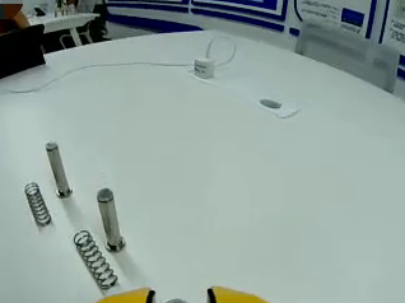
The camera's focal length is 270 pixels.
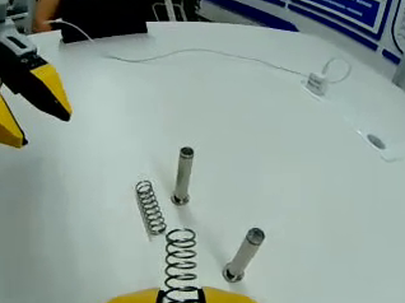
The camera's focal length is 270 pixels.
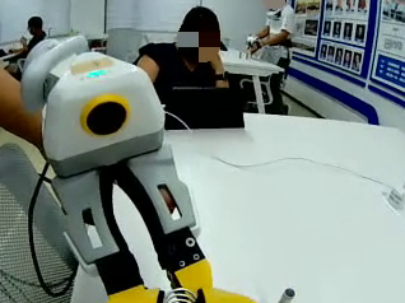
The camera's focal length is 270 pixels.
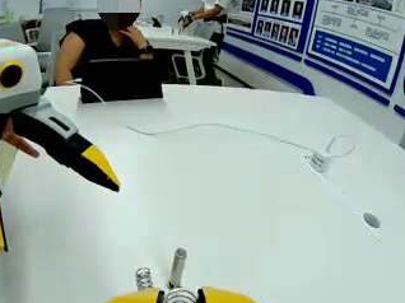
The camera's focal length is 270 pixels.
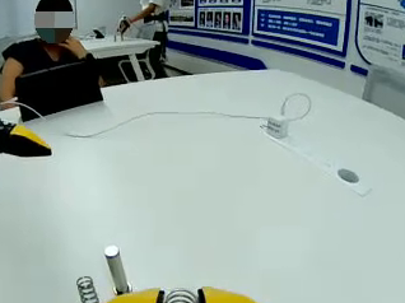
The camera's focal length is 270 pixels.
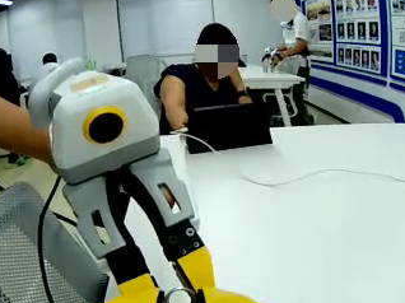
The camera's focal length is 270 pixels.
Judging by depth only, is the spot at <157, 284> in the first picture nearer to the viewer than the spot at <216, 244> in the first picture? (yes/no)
yes

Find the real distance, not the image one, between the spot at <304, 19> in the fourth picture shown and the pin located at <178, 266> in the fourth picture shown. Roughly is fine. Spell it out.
three hundred sixteen centimetres

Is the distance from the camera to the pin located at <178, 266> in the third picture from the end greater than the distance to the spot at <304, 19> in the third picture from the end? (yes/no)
no

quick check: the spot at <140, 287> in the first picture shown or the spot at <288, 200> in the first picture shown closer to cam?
the spot at <140, 287> in the first picture shown

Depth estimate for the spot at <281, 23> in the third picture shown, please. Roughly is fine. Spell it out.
two hundred forty-four centimetres

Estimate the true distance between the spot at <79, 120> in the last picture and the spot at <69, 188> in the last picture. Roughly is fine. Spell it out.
six centimetres

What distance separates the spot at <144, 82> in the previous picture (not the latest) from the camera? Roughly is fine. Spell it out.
eighty-five centimetres

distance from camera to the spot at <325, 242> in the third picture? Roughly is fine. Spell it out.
thirty-seven centimetres

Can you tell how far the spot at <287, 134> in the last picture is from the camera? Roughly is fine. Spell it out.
seventy-eight centimetres

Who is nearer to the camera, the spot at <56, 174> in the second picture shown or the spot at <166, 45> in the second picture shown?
the spot at <56, 174> in the second picture shown

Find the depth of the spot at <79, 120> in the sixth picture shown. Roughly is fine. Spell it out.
fifteen centimetres

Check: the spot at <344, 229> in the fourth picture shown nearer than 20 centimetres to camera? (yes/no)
no

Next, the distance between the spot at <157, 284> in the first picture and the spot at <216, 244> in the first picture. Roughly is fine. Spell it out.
six centimetres

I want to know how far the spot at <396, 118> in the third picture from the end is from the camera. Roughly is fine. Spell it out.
one hundred eighty centimetres

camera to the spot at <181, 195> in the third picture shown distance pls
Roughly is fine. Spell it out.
seventeen centimetres

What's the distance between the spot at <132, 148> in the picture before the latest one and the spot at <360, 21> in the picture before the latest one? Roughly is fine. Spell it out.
two hundred fourteen centimetres

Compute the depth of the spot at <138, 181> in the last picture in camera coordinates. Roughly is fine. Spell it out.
nineteen centimetres

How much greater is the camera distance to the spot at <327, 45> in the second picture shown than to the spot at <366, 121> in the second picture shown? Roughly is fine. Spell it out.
fifty-three centimetres

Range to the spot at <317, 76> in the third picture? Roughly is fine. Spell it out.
three hundred fifty-five centimetres

